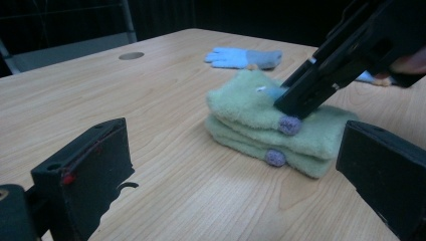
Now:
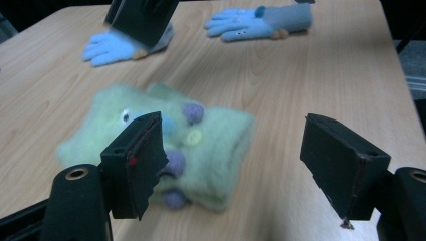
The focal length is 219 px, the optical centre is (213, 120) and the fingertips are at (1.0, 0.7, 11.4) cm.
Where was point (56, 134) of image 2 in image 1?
[182, 98]
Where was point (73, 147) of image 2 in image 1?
[224, 93]
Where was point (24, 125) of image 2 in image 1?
[158, 88]
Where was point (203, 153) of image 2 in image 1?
[316, 125]
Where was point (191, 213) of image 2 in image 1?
[286, 173]
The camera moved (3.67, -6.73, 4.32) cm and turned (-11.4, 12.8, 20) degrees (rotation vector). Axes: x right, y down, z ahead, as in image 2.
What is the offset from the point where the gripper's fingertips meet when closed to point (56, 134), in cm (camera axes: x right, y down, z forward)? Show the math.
In image 1: (182, 98)
Lens distortion: small
Corrected for the turn = (182, 98) rotated by (11.4, -12.8, -20) degrees = (114, 73)
Shift in y = 73 - 134 = -61 px
Pixels from centre = 73 - 120 = -47 px
Depth = (focal length * move down - pixels from centre * move ahead) / shift = (219 * (-6.73) - (-47) * 4.32) / (-61) = (-1473.87 - (-203.04)) / (-61) = -1270.83 / (-61) = 20.8 cm
Right of the camera = (x - centre x) * depth / focal length = (56 - 213) * 20.8 / 219 = -14.9 cm
Down from the camera = (y - centre y) * depth / focal length = (134 - 120) * 20.8 / 219 = 1.3 cm
From the fingertips = (right, down, depth) - fingertips = (-14.9, 1.3, 20.8) - (1.0, 0.7, 11.4) = (-15.9, 0.6, 9.4) cm
If I closed now, would that point be between the fingertips? no
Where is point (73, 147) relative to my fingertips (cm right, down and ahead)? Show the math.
In image 1: (224, 93)
Lens distortion: small
Corrected for the turn = (224, 93) rotated by (11.4, -12.8, -20) degrees = (156, 53)
Shift in y = 53 - 147 = -94 px
Pixels from centre = 53 - 120 = -67 px
Depth = (focal length * move down - pixels from centre * move ahead) / shift = (219 * (-6.73) - (-67) * 4.32) / (-94) = (-1473.87 - (-289.44)) / (-94) = -1184.43 / (-94) = 12.6 cm
Right of the camera = (x - centre x) * depth / focal length = (73 - 213) * 12.6 / 219 = -8.1 cm
Down from the camera = (y - centre y) * depth / focal length = (147 - 120) * 12.6 / 219 = 1.6 cm
From the fingertips = (right, down, depth) - fingertips = (-8.1, 1.6, 12.6) - (1.0, 0.7, 11.4) = (-9.1, 0.9, 1.2) cm
If I closed now, would that point be between the fingertips? no
